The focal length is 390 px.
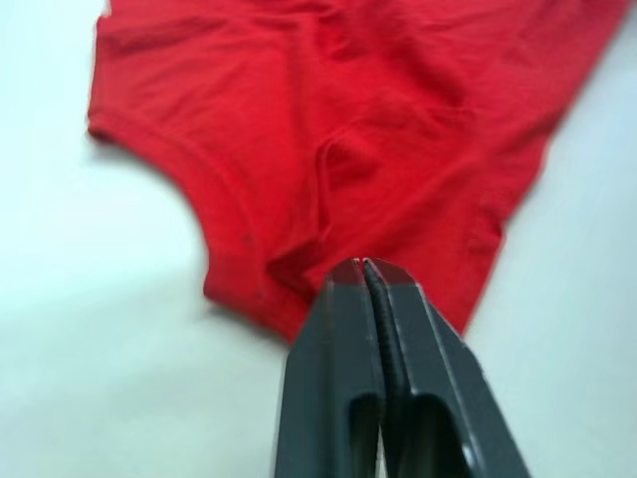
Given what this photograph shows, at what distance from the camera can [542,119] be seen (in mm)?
197

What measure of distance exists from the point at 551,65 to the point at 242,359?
234mm

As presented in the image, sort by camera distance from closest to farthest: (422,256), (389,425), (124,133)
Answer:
(389,425), (422,256), (124,133)

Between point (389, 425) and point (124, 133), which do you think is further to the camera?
point (124, 133)

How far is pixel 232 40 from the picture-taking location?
241mm

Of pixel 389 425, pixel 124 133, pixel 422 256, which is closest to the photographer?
pixel 389 425

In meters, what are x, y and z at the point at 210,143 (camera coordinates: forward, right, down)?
(0.193, -0.054, -0.046)

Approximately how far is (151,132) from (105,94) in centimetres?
4.3

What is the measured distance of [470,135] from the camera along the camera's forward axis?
0.189 meters

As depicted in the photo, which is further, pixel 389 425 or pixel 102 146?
pixel 102 146

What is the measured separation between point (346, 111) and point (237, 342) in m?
0.129

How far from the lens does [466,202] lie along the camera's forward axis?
166mm

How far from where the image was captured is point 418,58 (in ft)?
0.738

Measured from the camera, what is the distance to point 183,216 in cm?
18.2

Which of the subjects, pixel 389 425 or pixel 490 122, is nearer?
pixel 389 425

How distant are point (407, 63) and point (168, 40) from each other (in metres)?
0.146

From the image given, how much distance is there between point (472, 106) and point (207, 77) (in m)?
0.147

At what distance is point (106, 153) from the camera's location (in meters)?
0.219

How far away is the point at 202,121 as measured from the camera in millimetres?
202

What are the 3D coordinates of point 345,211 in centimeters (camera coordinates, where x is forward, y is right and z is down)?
(16.2, 1.1, -1.1)

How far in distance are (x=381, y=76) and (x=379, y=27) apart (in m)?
0.044

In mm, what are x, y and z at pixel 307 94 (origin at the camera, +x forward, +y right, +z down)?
(211, -7, -78)

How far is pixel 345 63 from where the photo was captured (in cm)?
23.0
